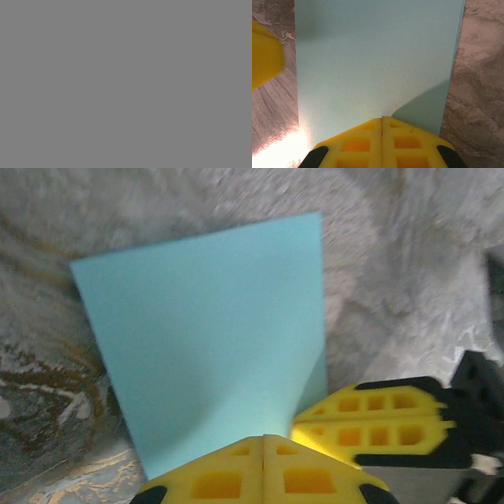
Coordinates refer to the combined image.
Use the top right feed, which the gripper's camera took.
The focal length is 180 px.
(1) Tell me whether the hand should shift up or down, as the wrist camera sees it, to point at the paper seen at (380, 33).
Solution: Up
